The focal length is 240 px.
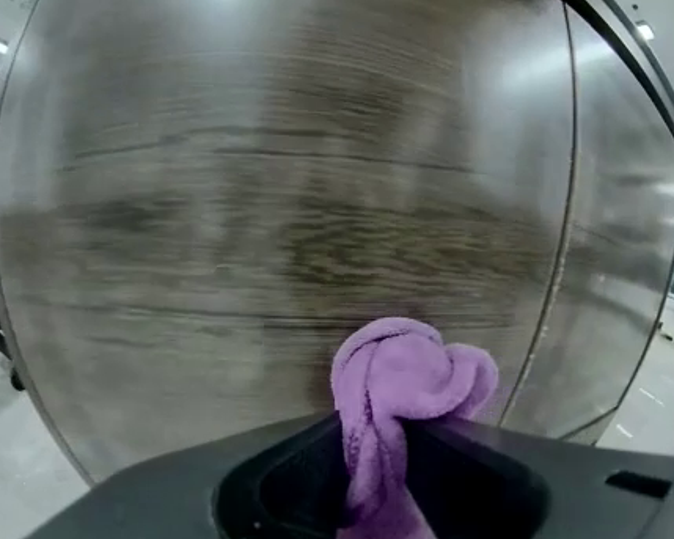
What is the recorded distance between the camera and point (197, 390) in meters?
0.107

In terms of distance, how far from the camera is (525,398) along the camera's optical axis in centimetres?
14.7

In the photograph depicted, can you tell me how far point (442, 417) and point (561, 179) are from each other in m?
0.160

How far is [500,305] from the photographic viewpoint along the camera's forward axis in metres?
0.120

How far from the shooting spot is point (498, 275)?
4.57 inches

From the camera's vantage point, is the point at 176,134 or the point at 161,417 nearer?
the point at 176,134

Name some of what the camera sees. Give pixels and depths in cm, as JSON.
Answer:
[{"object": "wood-grain cabinet doors", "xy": [285, 162], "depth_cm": 9.2}, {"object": "purple cloth", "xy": [402, 377], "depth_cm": 8.5}]

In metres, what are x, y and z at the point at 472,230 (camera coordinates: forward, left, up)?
(0.108, -0.068, 0.021)

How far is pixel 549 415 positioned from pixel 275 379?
0.903ft

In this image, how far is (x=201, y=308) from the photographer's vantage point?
3.92 inches

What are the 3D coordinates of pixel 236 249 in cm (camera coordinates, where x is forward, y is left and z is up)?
(9.7, 4.2, 0.9)

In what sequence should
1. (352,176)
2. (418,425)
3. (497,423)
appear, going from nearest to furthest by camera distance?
(418,425), (352,176), (497,423)

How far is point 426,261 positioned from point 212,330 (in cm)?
10.5

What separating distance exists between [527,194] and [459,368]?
106 millimetres

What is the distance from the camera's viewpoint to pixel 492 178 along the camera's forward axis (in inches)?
4.08

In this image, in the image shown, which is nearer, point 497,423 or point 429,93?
point 429,93

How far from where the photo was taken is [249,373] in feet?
0.356

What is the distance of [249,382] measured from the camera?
0.110 m
